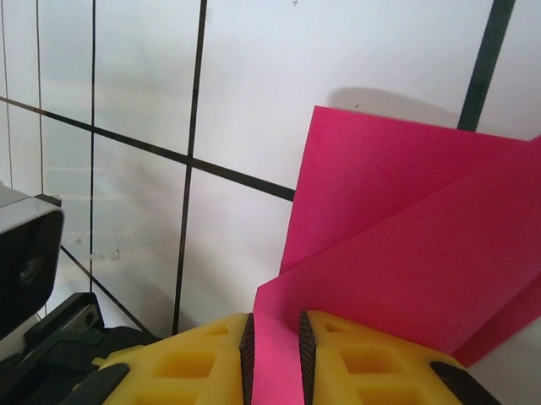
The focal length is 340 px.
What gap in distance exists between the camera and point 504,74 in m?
0.07

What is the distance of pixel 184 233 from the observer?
15.0cm

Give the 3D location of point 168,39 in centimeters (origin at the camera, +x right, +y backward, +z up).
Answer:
(-4.4, -14.3, 7.2)

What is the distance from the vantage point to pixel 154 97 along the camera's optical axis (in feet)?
0.51

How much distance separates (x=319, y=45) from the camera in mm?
96

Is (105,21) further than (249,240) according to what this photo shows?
Yes

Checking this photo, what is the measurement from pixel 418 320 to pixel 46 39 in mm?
293

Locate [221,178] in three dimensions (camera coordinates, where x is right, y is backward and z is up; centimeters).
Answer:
(-1.9, -12.9, 1.1)

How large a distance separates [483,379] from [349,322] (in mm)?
33

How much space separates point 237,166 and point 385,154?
0.186 ft

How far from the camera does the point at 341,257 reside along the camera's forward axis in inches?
3.46

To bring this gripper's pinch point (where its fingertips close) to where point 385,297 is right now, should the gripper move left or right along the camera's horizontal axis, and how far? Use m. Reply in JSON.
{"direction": "right", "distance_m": 0.025}

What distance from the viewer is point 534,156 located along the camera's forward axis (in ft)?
0.20

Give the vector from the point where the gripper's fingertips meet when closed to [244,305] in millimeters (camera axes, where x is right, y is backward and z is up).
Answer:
(-12, -36, -4)

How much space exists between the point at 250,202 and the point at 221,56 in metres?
0.06

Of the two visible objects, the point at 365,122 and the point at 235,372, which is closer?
the point at 235,372

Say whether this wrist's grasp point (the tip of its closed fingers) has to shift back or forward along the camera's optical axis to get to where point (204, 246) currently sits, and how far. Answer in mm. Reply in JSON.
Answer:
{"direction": "forward", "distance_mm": 48}

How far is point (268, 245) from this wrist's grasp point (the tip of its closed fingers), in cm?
3.2

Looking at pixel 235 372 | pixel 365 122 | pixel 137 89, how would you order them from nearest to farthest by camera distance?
pixel 235 372 < pixel 365 122 < pixel 137 89

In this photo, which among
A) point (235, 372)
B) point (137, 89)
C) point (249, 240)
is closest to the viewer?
point (235, 372)

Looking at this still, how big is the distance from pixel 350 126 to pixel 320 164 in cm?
1.4

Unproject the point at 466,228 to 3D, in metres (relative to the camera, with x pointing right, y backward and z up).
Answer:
(0.041, -0.069, -0.005)

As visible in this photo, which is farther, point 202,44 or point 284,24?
point 202,44

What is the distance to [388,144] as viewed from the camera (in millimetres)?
83

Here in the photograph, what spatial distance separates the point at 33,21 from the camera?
252 mm

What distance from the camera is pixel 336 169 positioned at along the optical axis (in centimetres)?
9.3
